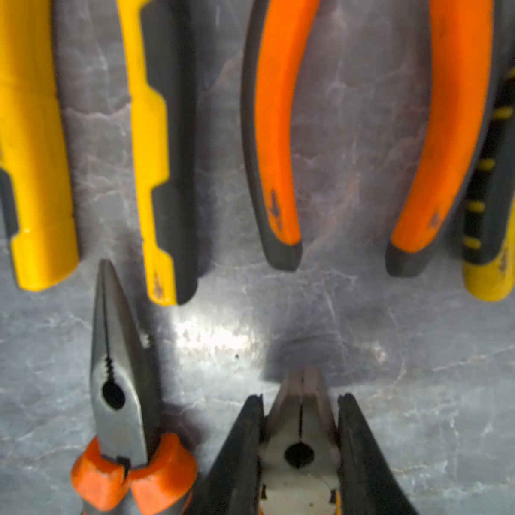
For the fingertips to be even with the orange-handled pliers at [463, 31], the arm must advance 0.4 inches.
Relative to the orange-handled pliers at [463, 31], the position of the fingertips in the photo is lower.
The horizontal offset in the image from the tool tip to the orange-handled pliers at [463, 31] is 1.3 inches to the right.
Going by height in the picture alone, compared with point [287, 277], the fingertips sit lower.
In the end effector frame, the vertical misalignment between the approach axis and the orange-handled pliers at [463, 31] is 3.9 inches up.
